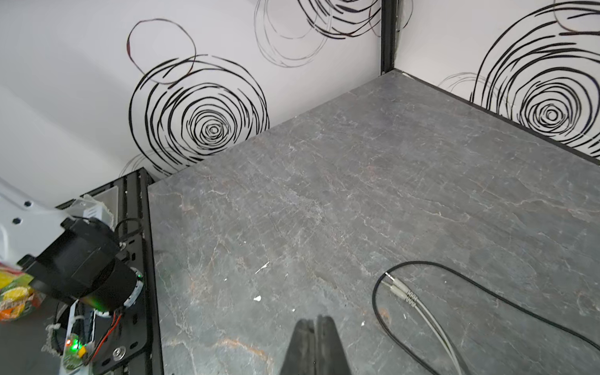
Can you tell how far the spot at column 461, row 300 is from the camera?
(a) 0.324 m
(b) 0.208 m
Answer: a
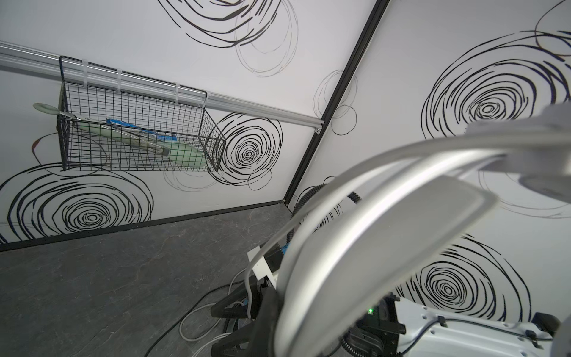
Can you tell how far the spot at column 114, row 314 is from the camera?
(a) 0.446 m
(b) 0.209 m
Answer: a
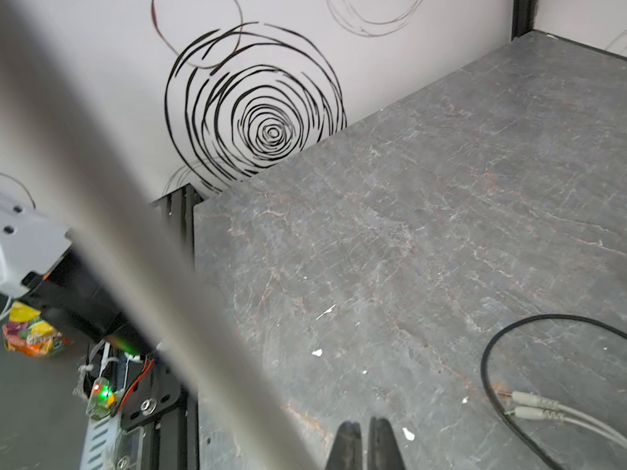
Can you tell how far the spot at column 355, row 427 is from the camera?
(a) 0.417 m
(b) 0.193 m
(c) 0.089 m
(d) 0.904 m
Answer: c
